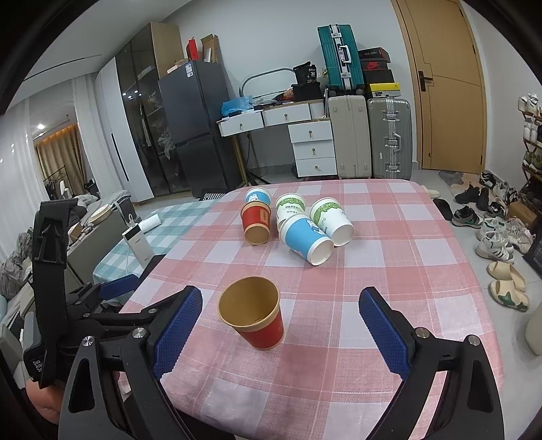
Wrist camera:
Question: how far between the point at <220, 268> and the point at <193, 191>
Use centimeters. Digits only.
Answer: 225.0

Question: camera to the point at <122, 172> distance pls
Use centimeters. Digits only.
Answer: 277.3

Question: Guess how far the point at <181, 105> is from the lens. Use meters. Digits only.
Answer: 1.751

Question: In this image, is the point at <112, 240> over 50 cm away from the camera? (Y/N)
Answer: Y.

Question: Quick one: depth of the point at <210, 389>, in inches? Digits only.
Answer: 8.2

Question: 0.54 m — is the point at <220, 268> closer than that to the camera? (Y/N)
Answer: Y.

